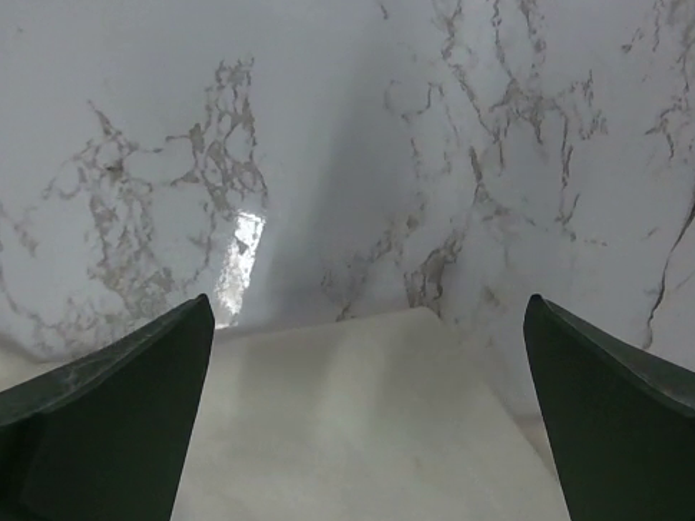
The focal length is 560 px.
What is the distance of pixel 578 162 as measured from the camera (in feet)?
0.569

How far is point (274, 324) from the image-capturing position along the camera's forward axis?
0.622ft

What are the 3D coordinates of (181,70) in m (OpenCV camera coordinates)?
(-0.054, -0.062, 0.182)

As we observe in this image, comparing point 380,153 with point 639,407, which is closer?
point 639,407

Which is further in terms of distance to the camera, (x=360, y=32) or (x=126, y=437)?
(x=360, y=32)

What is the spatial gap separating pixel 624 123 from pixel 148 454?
0.528ft

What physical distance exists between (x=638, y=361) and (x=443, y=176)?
0.095 m

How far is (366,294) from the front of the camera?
0.185 meters

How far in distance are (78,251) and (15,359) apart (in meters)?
0.045

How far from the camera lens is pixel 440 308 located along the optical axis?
0.183m

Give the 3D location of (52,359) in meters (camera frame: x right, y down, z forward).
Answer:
(-0.102, 0.034, 0.199)

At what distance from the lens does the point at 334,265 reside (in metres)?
0.185

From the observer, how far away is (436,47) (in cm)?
17.4

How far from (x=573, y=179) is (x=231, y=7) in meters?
0.123

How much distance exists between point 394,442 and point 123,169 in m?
0.129

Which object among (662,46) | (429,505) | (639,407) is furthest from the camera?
(429,505)

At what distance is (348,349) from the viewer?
0.617 feet

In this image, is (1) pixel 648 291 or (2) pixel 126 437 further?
(1) pixel 648 291

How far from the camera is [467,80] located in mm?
174

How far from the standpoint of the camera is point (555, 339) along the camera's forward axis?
126 mm

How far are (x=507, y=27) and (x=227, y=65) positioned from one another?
0.091 metres

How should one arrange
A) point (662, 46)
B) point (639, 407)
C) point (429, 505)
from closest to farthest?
point (639, 407) < point (662, 46) < point (429, 505)

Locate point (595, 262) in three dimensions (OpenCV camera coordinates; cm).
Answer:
(8.0, 0.1, 17.7)
